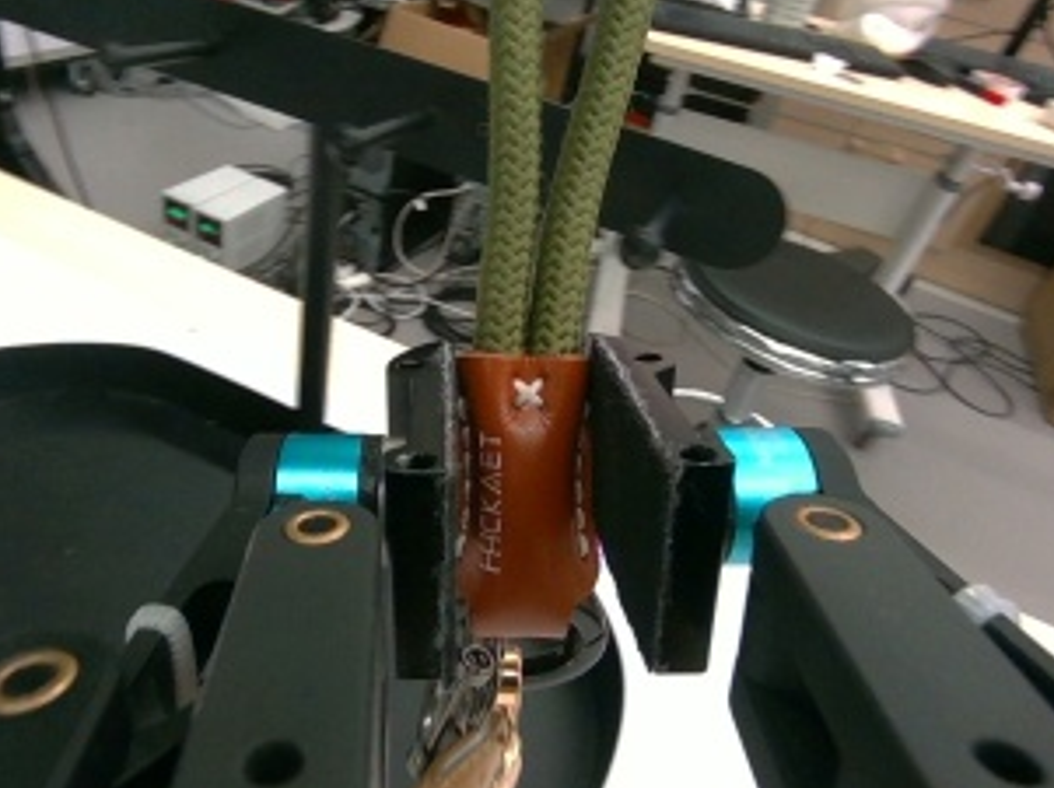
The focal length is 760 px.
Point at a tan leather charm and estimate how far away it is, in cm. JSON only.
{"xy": [530, 551], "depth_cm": 8.7}
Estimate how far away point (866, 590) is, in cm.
5.6
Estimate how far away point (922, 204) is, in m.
1.594
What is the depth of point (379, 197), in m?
1.607
